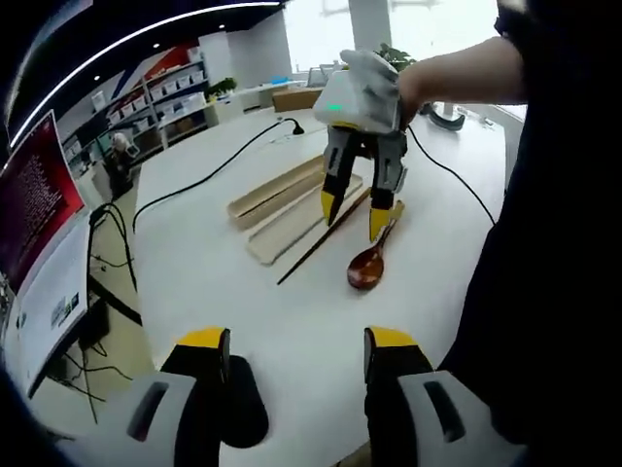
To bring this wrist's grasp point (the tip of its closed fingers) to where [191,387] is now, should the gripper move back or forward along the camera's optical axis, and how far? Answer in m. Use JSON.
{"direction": "back", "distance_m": 0.075}

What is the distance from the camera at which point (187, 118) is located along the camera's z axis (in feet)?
10.95

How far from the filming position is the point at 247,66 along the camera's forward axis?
3242 millimetres

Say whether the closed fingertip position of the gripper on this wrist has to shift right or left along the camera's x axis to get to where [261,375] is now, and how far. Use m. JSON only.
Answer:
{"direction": "left", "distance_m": 0.041}

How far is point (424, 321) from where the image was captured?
184 mm

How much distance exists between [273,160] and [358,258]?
35.4 centimetres

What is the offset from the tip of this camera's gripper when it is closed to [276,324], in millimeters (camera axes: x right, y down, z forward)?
(-29, 46, 81)

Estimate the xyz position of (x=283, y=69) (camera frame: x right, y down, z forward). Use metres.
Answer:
(-0.485, -3.622, 3.418)

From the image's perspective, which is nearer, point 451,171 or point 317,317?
point 317,317

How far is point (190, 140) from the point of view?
815 mm

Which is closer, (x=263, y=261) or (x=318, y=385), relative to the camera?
(x=318, y=385)

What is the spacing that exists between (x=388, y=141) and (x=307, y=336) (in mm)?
216

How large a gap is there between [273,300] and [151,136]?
5113 mm

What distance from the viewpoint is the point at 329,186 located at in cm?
24.9

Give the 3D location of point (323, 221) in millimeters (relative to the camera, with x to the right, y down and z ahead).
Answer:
(27, -20, 310)

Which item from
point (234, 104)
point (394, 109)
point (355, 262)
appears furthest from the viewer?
point (234, 104)

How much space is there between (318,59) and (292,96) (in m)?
3.65

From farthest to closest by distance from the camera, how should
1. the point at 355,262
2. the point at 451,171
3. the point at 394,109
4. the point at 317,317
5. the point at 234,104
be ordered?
1. the point at 234,104
2. the point at 451,171
3. the point at 355,262
4. the point at 317,317
5. the point at 394,109

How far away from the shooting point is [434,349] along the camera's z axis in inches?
6.25

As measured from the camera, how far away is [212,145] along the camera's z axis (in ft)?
2.18

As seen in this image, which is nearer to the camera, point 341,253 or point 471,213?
point 341,253

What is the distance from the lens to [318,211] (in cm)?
32.4

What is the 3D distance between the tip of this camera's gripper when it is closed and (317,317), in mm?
93

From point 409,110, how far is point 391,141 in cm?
4.8

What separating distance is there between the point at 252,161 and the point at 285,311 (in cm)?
40.1

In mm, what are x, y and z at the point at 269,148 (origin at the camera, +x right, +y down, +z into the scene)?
(-102, -246, 543)

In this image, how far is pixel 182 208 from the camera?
15.21 inches
